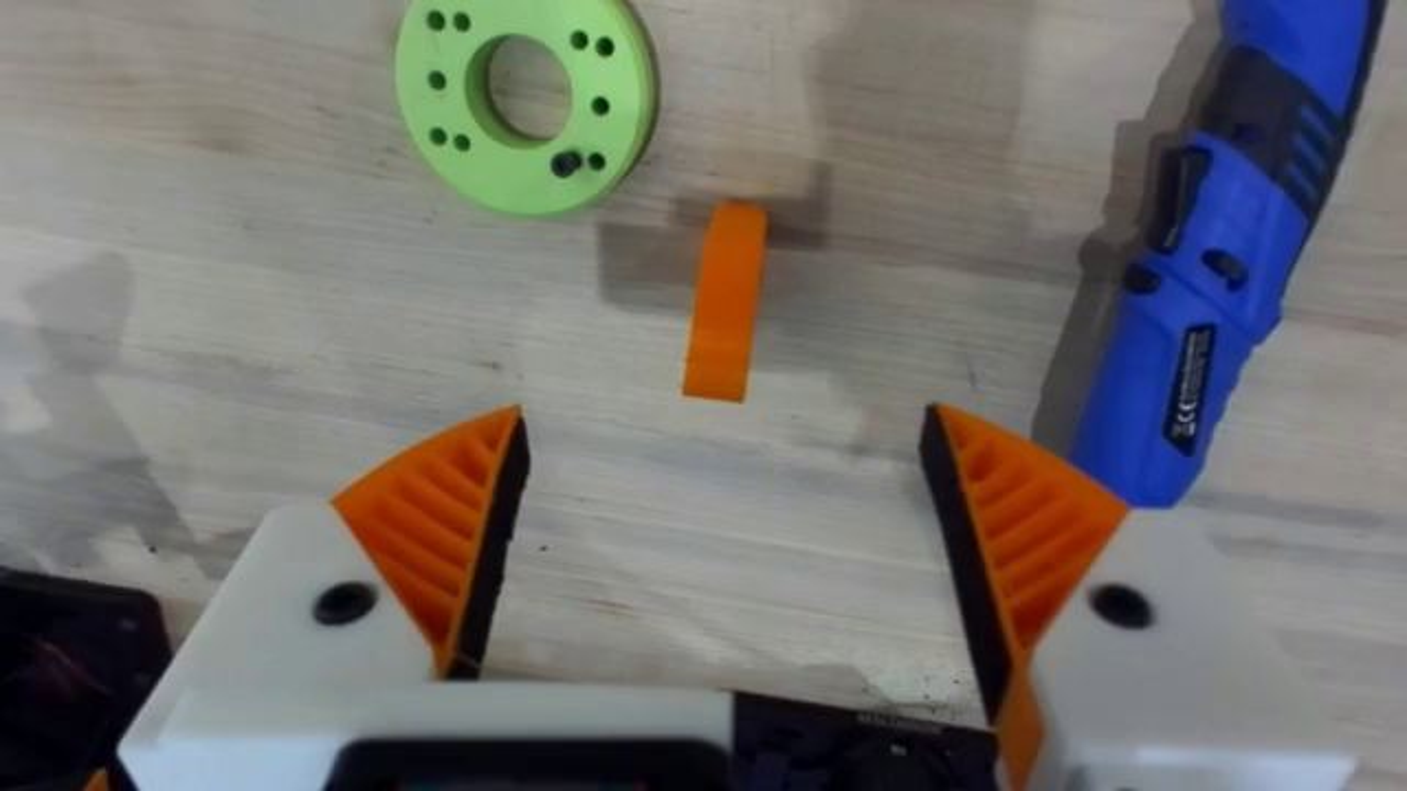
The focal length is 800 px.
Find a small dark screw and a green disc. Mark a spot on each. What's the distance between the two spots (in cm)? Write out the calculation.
Small dark screw: pixel (1122, 605), depth: about 9.9 cm
Green disc: pixel (524, 174), depth: about 28.9 cm
Offset across the image: about 15.7 cm
Depth offset = 28.9 - 9.9 = 19.0 cm
Straight-line distance = sqrt(offset across the image^2 + depth offset^2) = sqrt(15.7^2 + 19.0^2) = 24.6 cm
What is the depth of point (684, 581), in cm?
39.1
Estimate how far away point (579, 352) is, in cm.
34.0
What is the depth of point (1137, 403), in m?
0.286
